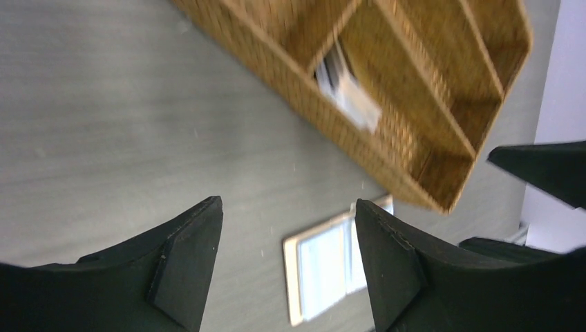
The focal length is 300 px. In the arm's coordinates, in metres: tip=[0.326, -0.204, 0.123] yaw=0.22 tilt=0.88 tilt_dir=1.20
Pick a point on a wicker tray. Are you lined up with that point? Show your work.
Wicker tray: at (436, 54)
Going straight down, the gripper lands at: (212, 169)
Error right in the picture ~ 0.268 m
Error up in the picture ~ 0.114 m
Picture right, in the arm's axes = (cos(yaw), sin(yaw)) = (cos(0.22), sin(0.22)) = (0.976, 0.218)
Picture up, in the arm's axes = (-sin(yaw), cos(yaw)) = (-0.218, 0.976)
Move = error right * picture right + error up * picture up = 0.268 * (0.976, 0.218) + 0.114 * (-0.218, 0.976) = (0.237, 0.170) m
Target = tip + move = (0.326, -0.204) + (0.237, 0.170) = (0.563, -0.034) m
Distance to move = sqrt(0.237**2 + 0.170**2) = 0.292 m
Lined up (within 0.02 m)? 0.292 >= 0.02, so no
